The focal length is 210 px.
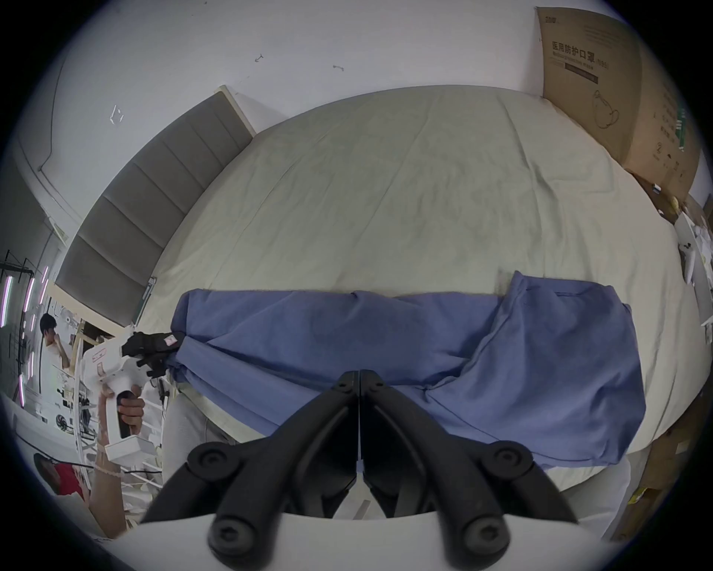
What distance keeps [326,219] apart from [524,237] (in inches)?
10.67

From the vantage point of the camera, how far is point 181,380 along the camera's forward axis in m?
0.256

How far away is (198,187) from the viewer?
0.665 meters

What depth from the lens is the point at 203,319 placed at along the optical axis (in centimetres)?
29.7

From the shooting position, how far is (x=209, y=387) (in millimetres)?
236

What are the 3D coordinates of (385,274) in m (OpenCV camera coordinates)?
(0.032, -0.013, 0.231)

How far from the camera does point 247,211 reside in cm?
40.7

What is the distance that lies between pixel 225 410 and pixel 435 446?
27.7 cm

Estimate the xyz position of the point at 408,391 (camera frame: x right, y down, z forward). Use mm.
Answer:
(44, 89, 160)

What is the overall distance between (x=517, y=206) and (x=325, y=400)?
0.308 m

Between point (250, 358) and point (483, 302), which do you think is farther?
point (250, 358)

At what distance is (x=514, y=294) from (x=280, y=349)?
0.841 ft

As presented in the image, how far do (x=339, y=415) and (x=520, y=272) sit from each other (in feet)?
0.717

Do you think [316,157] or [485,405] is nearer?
[485,405]

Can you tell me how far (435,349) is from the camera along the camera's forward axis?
0.567ft

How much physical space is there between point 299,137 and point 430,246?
0.608 m

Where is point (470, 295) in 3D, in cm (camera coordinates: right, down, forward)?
(11.2, 0.9, 18.8)

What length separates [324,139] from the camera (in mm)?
480

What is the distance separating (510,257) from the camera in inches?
7.59

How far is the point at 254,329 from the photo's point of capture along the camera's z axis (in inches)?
9.75

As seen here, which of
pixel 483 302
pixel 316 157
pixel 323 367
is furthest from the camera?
pixel 316 157

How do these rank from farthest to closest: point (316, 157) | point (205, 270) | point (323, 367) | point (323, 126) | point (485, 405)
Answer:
point (323, 126)
point (316, 157)
point (205, 270)
point (323, 367)
point (485, 405)

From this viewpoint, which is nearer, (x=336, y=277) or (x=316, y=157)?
(x=336, y=277)
